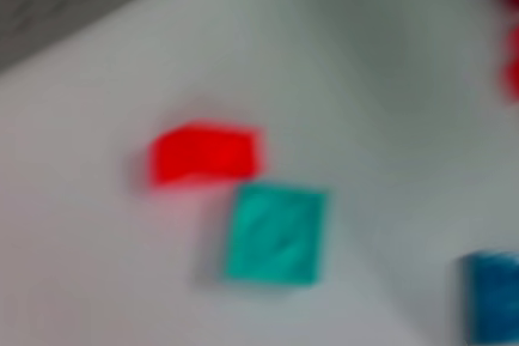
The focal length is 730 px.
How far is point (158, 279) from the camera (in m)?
0.240
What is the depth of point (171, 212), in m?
0.247
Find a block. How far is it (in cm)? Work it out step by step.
Position in the image: (276, 223)
Opposite edges: (271, 283), (280, 184)
Size in pixels = sqrt((280 - 271)^2 + (283 - 184)^2) = 99 px
Actual size: about 3.4 cm
Distance = focal length * actual size / size in pixels = 730 * 3.4 / 99 = 25.1 cm
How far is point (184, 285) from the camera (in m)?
0.242
